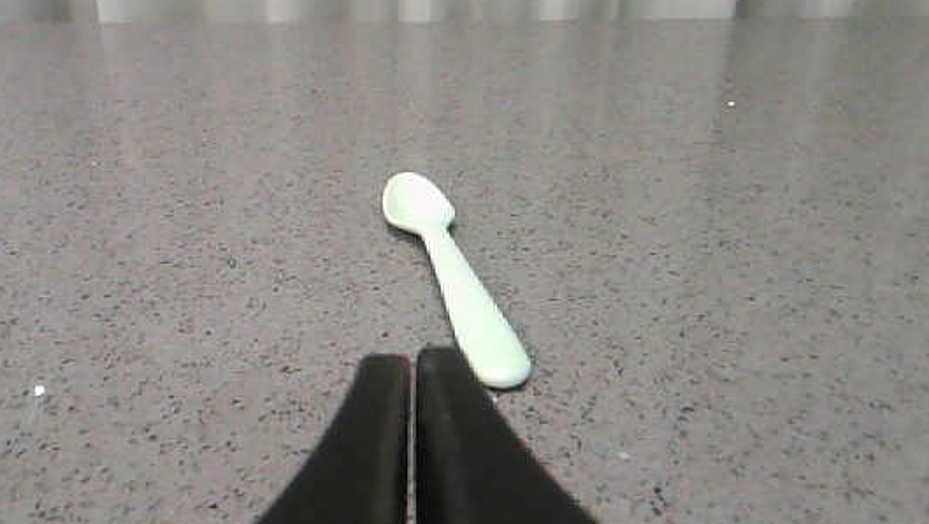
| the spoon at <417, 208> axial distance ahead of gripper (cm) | 27 |
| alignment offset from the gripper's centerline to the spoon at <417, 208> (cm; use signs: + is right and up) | (1, -8) |
